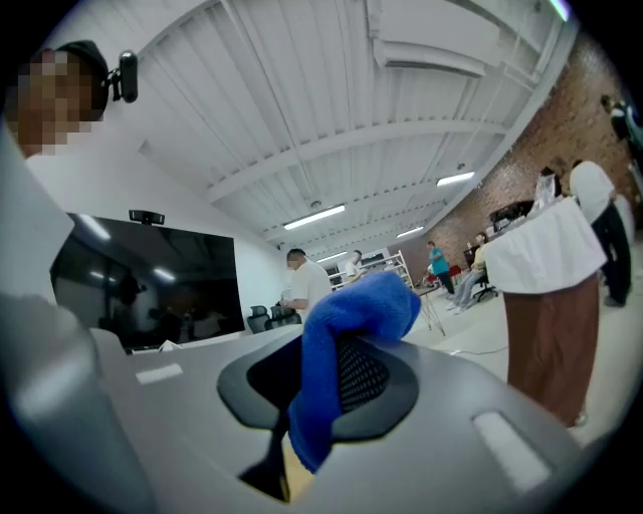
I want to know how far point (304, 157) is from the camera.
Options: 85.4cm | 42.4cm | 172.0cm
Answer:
172.0cm
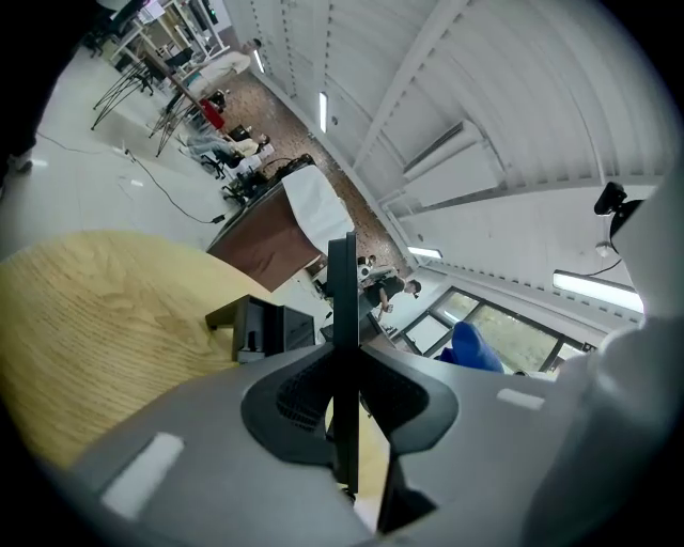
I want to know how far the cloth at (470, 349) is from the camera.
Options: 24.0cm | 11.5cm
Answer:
11.5cm
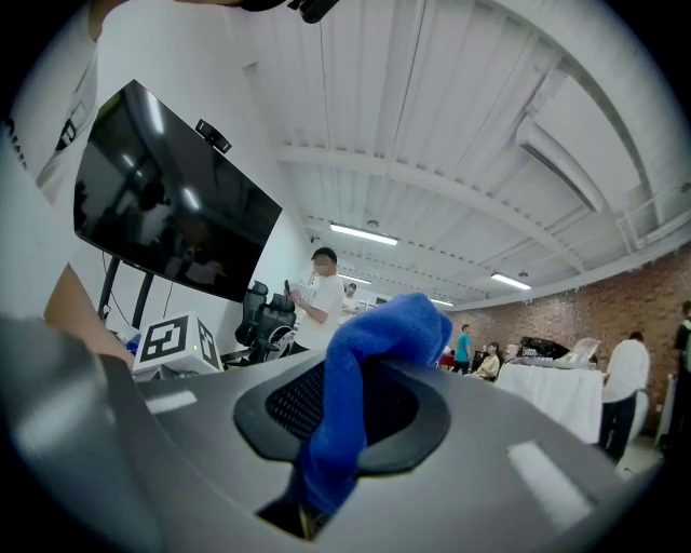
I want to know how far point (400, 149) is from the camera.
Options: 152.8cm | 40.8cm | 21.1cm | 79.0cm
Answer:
152.8cm
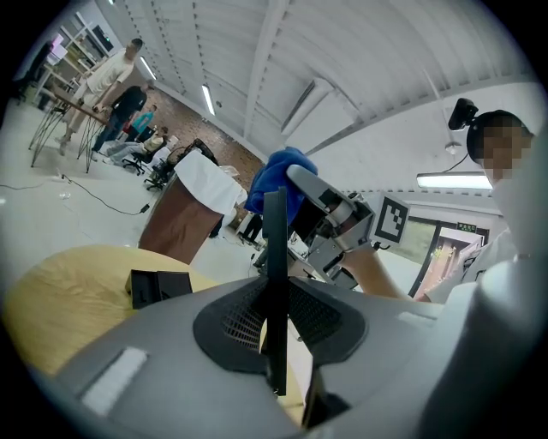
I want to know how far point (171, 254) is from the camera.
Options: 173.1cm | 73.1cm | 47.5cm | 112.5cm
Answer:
73.1cm
